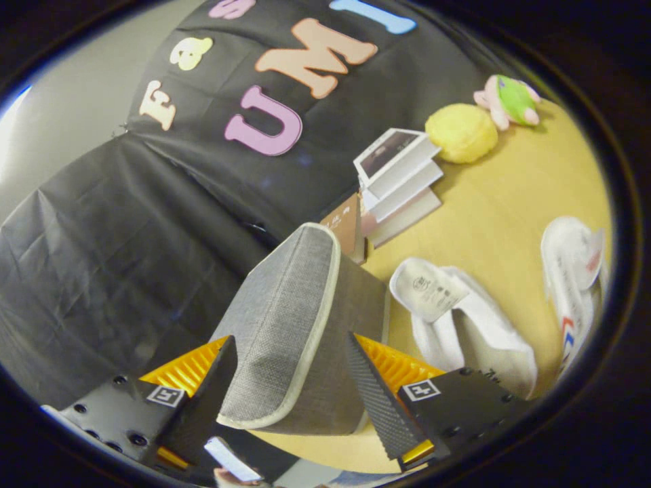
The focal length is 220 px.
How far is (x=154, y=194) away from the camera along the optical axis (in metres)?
0.868

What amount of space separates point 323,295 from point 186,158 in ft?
4.137

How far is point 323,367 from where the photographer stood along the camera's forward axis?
16.9 centimetres

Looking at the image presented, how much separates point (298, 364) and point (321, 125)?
0.902 meters

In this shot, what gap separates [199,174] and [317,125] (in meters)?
0.708

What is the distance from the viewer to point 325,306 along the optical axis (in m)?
0.191

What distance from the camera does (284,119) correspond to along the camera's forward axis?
2.561ft

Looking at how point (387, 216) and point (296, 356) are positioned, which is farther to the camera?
point (387, 216)

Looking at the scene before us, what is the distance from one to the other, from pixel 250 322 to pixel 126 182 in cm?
122.6

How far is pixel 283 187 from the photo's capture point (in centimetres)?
102.1

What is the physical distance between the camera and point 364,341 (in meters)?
0.129

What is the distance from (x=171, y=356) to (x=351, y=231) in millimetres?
794

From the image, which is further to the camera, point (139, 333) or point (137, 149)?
point (137, 149)

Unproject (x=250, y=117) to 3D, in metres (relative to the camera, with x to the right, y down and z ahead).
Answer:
(-0.303, -0.649, 0.792)

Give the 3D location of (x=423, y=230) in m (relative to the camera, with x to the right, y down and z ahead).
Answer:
(0.175, -0.028, 0.369)

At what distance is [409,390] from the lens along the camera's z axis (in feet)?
0.210

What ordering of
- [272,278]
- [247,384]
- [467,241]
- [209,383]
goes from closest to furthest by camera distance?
[209,383], [247,384], [272,278], [467,241]

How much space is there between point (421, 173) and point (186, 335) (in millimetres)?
930

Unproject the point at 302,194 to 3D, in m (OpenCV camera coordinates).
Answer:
(-0.102, -0.271, 1.023)

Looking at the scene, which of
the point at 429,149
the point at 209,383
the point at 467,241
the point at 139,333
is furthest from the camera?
the point at 139,333

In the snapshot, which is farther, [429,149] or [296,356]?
[429,149]

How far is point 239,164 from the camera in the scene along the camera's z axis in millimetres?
979

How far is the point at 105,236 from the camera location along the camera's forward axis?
0.609 meters
